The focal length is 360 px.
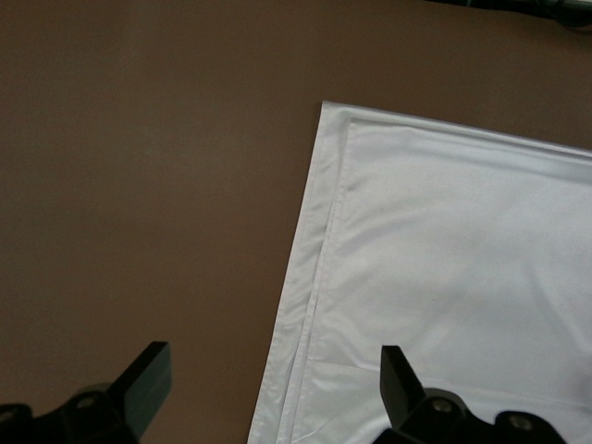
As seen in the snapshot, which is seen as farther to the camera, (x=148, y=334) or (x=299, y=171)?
(x=148, y=334)

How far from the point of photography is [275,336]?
0.535m

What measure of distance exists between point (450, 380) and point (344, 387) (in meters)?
0.155

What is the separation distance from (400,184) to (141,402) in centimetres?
43.9

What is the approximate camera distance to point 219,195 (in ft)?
1.720

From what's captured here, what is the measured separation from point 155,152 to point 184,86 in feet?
0.341

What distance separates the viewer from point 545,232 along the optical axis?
0.489 meters

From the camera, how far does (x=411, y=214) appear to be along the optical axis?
0.501m

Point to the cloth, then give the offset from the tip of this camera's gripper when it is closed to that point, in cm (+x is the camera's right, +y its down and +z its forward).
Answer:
[444,260], offset (21.5, -1.4, 34.0)

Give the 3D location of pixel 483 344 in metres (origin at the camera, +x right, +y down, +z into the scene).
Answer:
(0.265, 0.170, 0.511)

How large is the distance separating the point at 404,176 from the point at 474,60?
0.179 m

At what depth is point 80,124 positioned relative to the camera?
1.746 feet

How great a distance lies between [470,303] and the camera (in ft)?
1.663

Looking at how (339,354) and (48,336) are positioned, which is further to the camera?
(48,336)

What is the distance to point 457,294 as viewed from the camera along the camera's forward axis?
50.7 centimetres

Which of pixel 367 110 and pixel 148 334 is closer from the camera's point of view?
pixel 367 110

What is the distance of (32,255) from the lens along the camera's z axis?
557 mm

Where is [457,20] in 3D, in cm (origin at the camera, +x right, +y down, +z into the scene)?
(21.3, -27.6, 47.7)
